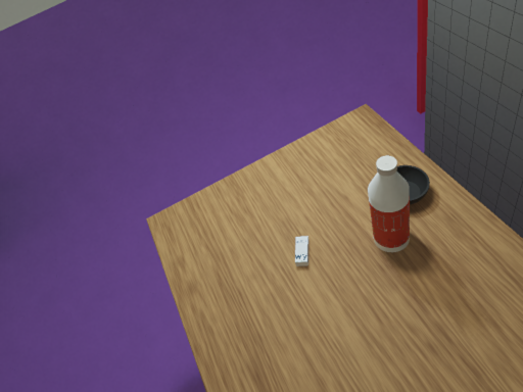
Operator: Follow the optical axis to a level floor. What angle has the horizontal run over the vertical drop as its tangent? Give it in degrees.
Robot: 42°
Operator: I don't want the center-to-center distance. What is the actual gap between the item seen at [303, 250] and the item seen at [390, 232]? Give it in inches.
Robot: 4.8 inches
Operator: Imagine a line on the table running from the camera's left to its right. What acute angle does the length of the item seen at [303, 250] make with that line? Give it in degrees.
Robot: 85°
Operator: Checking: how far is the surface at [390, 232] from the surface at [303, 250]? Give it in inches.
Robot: 6.5 inches
